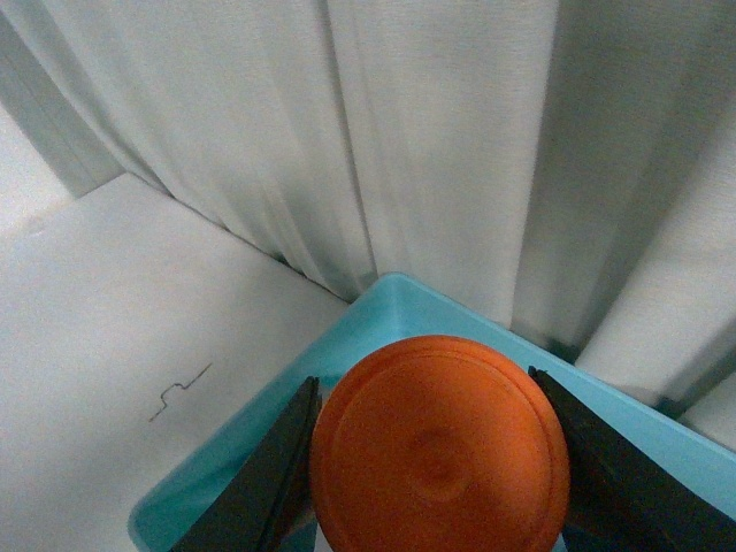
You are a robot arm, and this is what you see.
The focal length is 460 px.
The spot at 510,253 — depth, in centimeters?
27.0 cm
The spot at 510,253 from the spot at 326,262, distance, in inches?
8.0 in
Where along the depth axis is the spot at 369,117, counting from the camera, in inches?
9.9 in
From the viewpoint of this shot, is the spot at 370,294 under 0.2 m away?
no
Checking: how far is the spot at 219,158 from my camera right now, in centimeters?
41.4 cm
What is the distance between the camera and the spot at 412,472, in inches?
3.0 in
